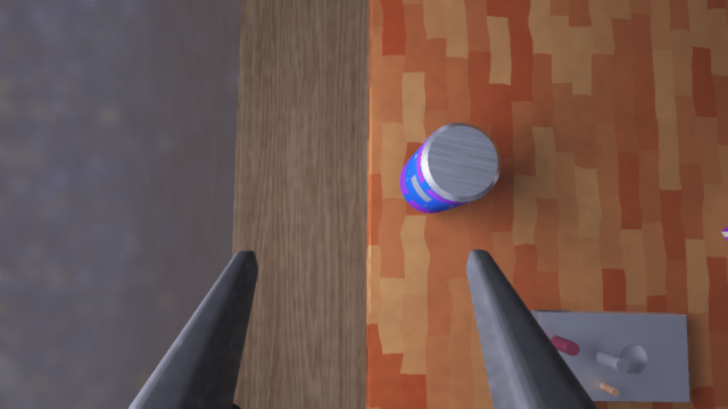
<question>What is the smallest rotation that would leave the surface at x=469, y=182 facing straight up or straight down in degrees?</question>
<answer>0</answer>
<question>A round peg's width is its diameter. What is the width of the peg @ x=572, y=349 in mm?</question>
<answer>13</answer>
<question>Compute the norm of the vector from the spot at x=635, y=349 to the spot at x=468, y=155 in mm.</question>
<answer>296</answer>
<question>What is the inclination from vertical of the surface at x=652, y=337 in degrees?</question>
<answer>90</answer>
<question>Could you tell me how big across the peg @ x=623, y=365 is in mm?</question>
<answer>13</answer>
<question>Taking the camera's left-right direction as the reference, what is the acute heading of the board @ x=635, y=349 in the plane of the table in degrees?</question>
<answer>2</answer>
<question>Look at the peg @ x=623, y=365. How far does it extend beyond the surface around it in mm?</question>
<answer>33</answer>
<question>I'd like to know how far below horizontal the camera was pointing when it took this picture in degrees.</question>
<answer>83</answer>
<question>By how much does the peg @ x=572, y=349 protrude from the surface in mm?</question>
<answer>31</answer>
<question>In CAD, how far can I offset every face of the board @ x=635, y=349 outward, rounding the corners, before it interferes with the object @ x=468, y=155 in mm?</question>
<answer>139</answer>
